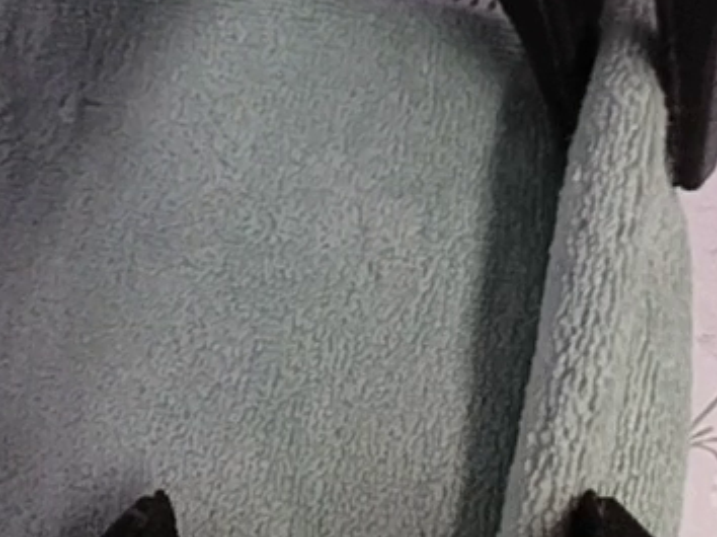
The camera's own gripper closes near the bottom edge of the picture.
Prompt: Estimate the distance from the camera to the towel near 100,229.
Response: 13.3 cm

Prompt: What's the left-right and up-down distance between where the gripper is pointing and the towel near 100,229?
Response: 5.6 cm to the left, 2.2 cm up

